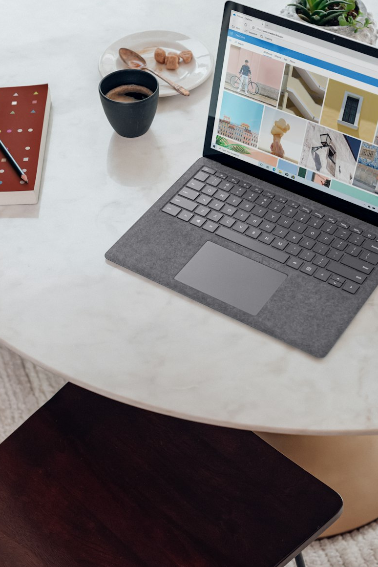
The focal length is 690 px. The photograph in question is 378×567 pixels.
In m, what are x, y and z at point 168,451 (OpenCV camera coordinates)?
(-0.03, 0.25, 1.03)

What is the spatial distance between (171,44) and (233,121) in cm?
33

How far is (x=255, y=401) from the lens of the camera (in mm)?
834

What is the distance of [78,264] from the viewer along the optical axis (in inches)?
38.3

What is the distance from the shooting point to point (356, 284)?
3.06 feet

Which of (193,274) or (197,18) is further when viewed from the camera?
(197,18)

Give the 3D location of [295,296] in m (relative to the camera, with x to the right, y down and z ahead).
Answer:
(0.14, 0.02, 0.92)

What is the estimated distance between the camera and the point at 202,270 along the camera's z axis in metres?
0.96

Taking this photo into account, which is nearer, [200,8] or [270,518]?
[270,518]

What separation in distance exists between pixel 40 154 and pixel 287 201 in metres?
0.39

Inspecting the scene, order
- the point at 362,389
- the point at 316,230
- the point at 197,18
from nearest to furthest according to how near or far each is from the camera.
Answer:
the point at 362,389, the point at 316,230, the point at 197,18

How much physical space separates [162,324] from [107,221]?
0.20 m

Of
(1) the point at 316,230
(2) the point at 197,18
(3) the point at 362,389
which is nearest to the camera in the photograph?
(3) the point at 362,389

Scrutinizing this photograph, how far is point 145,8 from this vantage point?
4.54 ft

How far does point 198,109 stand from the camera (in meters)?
1.19

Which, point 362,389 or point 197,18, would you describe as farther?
point 197,18

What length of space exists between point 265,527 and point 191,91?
731 millimetres

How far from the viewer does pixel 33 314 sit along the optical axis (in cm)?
92

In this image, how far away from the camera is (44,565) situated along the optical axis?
92cm

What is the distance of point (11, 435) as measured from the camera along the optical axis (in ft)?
3.44

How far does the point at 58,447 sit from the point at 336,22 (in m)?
0.80

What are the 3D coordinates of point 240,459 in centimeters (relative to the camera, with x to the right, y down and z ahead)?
(7, 26, 102)

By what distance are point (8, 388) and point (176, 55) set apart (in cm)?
92
